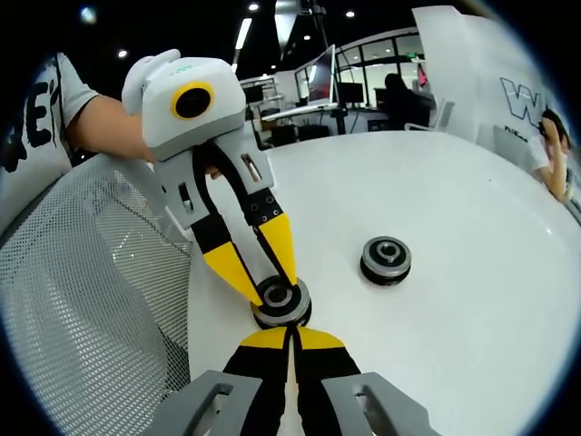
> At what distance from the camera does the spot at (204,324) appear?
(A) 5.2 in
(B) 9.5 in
A
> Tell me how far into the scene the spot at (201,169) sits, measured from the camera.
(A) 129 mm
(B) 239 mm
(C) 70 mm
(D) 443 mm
A
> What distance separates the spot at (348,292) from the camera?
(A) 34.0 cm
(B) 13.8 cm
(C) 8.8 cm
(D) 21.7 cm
B
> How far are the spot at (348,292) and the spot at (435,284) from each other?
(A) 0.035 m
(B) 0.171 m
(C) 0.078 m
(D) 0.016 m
C
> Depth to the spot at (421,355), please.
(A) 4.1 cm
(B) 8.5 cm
B
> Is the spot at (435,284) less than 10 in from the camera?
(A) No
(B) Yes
B
